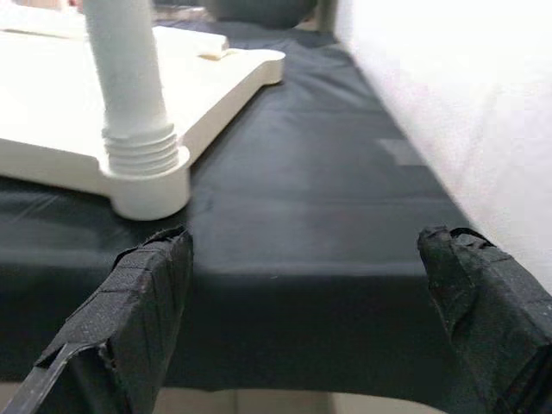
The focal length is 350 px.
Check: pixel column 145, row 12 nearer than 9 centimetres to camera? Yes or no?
No.
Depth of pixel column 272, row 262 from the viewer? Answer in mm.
223
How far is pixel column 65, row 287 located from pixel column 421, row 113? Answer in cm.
39.4
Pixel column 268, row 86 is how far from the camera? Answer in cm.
51.7
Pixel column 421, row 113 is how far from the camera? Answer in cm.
41.2
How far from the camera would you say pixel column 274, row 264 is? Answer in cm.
22.2
